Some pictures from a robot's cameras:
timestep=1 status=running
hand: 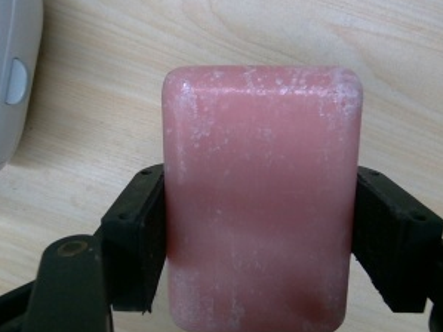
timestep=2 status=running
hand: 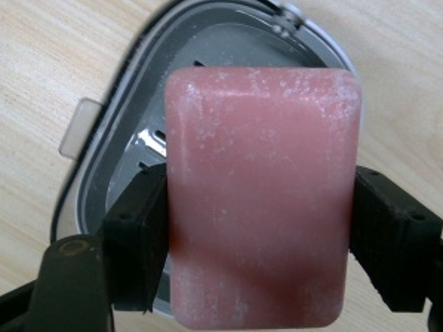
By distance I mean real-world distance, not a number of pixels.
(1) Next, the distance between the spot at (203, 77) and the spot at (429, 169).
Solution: approx. 5.5 inches
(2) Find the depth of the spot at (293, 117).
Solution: approx. 3.0 inches
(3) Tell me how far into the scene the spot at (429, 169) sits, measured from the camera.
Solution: approx. 6.3 inches
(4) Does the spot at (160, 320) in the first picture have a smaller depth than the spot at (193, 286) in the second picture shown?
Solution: nope
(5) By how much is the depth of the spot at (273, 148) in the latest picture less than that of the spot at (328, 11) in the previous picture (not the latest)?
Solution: 3.5 inches
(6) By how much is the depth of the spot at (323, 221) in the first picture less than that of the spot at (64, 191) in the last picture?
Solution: 4.1 inches
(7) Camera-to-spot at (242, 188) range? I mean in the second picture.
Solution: approx. 3.2 inches
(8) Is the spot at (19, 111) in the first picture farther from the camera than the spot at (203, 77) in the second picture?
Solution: yep
